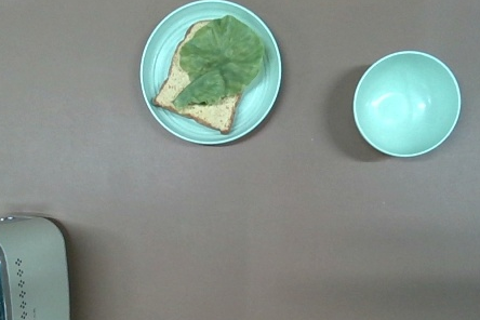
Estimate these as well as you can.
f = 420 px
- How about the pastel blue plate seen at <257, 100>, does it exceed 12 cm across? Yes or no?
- Yes.
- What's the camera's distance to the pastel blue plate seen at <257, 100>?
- 59.6 cm.
